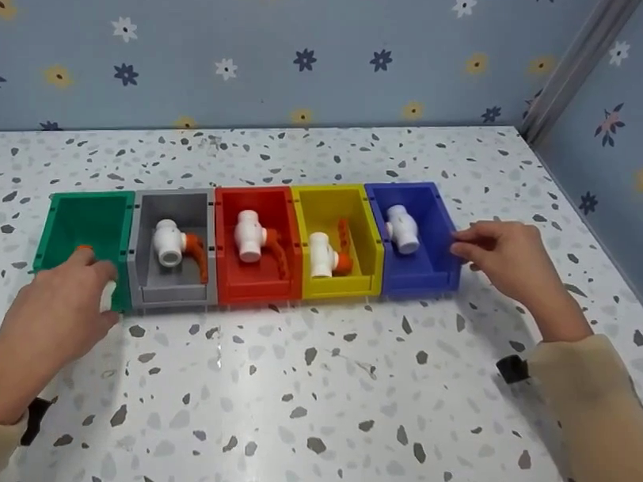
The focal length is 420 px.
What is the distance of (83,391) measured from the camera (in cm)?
44.1

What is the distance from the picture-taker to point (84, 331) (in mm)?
336

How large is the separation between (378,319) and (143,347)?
30.2cm

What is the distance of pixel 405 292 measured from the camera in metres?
0.60

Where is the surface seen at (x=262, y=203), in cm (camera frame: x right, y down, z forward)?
(-8.7, -5.5, 60.3)

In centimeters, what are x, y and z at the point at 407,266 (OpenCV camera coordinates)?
(12.2, 3.8, 62.4)

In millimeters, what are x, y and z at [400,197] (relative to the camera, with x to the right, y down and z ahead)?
(117, -66, 652)

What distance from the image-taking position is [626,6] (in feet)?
2.33

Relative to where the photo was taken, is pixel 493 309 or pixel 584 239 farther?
pixel 584 239

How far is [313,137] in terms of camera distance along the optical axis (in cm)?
77.8

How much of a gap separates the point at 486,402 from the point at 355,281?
20.6cm

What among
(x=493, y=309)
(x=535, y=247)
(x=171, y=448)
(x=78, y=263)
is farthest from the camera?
(x=493, y=309)

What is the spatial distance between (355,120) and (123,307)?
0.54 m

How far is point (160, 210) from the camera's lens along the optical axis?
572 mm

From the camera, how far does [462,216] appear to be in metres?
0.71

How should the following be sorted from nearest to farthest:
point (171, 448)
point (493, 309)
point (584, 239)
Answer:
point (171, 448) < point (493, 309) < point (584, 239)

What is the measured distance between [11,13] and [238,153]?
0.39 metres

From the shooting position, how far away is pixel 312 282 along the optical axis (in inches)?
21.20

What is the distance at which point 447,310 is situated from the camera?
58.8 centimetres

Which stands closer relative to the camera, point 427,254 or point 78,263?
point 78,263

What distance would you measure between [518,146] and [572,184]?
12.1 centimetres

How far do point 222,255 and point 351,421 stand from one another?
9.57 inches

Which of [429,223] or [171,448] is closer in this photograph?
[171,448]
